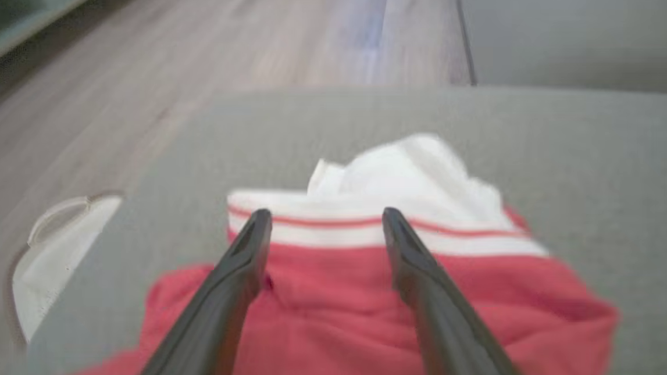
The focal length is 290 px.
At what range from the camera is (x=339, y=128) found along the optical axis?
0.227m

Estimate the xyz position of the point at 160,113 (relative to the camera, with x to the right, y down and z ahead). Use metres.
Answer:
(-0.549, -0.235, 0.881)

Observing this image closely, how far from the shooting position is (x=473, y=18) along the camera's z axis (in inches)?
30.28

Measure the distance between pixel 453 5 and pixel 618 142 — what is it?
121.5cm

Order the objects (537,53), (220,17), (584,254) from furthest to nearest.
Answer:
1. (220,17)
2. (537,53)
3. (584,254)

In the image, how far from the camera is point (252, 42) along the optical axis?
1100mm

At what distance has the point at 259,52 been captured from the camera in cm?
104.8

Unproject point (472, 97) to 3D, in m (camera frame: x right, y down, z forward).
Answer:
(0.113, -0.074, 0.235)

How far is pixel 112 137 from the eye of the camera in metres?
0.831

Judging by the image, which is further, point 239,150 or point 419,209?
point 239,150

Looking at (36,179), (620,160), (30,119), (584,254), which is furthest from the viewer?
(30,119)

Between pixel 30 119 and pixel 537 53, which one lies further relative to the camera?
pixel 30 119

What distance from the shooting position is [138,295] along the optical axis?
0.160 metres

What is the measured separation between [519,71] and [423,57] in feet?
1.764

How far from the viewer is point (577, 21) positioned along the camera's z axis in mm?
379

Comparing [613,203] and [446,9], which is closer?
[613,203]

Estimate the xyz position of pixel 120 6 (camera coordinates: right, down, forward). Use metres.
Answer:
(-1.141, -0.973, 1.459)

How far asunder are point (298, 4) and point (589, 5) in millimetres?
1167

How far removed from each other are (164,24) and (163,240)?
4.904ft

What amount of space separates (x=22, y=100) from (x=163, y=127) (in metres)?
0.709

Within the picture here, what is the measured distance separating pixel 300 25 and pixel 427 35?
494 millimetres

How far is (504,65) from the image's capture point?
1.690 feet

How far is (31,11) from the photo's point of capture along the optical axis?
1156 mm
